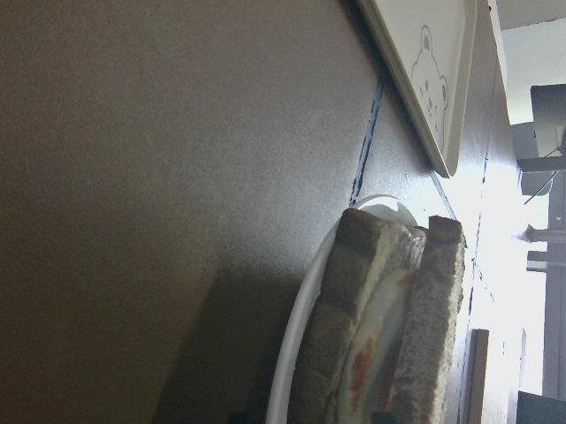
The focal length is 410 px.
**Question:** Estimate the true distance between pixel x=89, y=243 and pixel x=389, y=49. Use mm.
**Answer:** 228

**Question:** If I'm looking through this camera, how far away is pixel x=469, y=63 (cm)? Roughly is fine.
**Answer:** 47

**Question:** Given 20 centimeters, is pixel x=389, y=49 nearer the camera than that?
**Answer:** no

